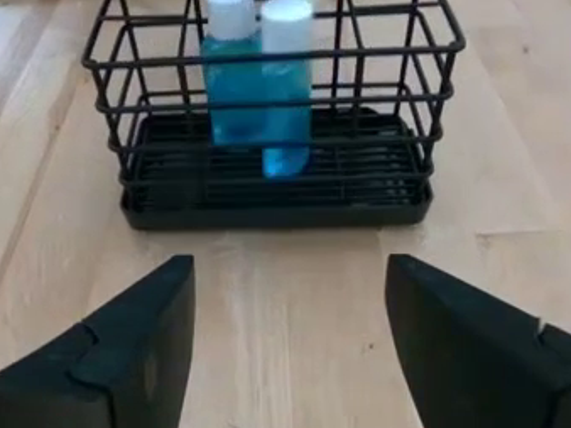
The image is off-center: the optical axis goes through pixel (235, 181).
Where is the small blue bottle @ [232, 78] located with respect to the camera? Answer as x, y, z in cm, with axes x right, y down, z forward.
(-0.2, -4.5, 24.0)
